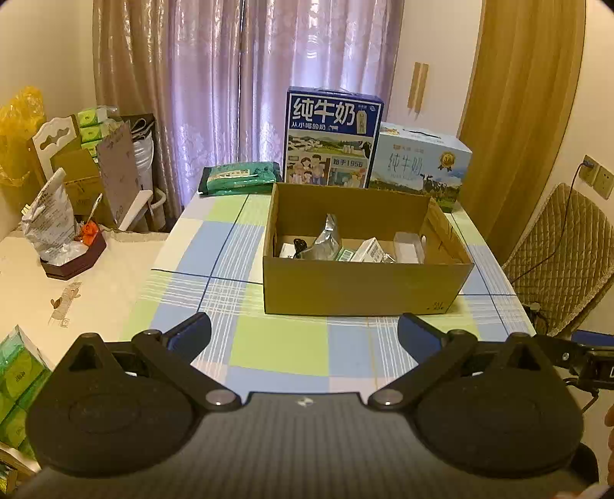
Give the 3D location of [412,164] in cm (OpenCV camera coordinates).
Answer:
(27.8, -20.8, 68.4)

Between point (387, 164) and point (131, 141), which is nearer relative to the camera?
point (387, 164)

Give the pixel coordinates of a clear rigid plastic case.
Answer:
[409, 246]

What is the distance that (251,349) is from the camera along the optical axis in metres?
0.408

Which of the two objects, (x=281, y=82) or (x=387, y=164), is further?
(x=281, y=82)

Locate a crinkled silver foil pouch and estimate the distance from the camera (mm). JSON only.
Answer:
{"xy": [328, 242], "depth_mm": 482}

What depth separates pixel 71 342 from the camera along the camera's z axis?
0.590 m

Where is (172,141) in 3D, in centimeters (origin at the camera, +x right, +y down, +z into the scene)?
(-79.4, -62.2, 151.4)

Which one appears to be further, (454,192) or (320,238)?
(454,192)

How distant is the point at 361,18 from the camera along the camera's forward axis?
1.129 meters

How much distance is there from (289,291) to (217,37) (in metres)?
1.457

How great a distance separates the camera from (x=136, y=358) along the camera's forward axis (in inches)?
2.93

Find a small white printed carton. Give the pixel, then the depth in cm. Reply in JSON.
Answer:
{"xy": [368, 250], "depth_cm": 49.9}

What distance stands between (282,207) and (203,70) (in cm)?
126.5

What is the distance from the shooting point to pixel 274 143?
5.249 feet

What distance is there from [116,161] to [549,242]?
5.877ft

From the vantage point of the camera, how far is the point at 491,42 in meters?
0.547

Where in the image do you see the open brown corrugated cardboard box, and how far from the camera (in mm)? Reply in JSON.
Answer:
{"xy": [361, 286], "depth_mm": 421}

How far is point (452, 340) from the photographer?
8.4 cm

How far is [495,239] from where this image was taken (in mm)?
1019

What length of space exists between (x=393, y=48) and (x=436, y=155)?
995 millimetres
